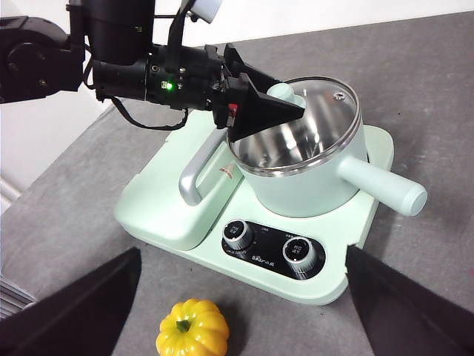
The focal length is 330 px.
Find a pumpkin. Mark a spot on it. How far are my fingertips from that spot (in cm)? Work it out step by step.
Where the fingertips would meet: at (245, 257), depth ≈ 12.3 cm
Pumpkin: at (193, 330), depth ≈ 36.6 cm
Ahead = object depth − fingertip depth = 36.6 − 12.3 = 24.3 cm
Right of the fingertips ≈ -5.5 cm
Down from the fingertips ≈ 13.7 cm
Straight-line distance = √(ahead² + right² + down²) = √(24.3² + (-5.5)² + 13.7²) = 28.4 cm
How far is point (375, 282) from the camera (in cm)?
9.7
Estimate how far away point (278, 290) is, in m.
0.355
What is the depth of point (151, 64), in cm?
31.1
